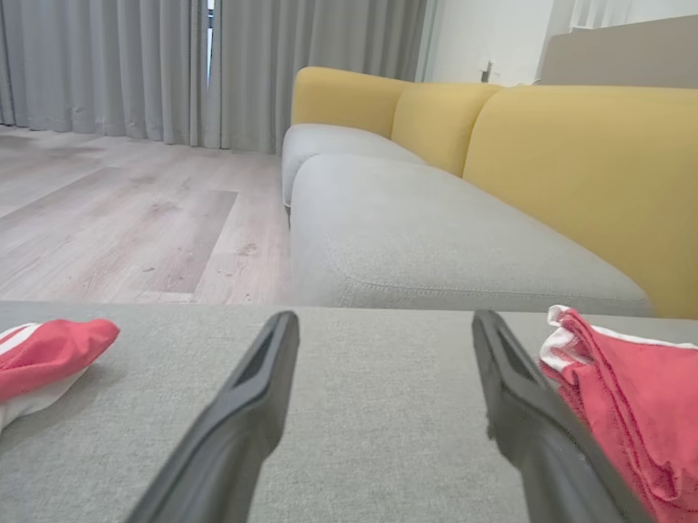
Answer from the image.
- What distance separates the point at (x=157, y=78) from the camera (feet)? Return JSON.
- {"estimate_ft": 10.8}
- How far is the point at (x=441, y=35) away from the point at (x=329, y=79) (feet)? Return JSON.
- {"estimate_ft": 2.9}
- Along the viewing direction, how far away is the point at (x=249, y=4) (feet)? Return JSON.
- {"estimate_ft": 10.5}
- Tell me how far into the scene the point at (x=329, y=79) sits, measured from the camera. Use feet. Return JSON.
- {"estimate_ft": 8.7}
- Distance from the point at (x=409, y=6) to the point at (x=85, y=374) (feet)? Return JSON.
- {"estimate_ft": 12.0}
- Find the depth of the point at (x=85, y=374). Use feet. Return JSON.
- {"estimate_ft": 1.0}
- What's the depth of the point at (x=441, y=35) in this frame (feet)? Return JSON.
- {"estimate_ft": 9.7}
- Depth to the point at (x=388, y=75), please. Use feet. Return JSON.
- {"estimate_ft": 11.3}
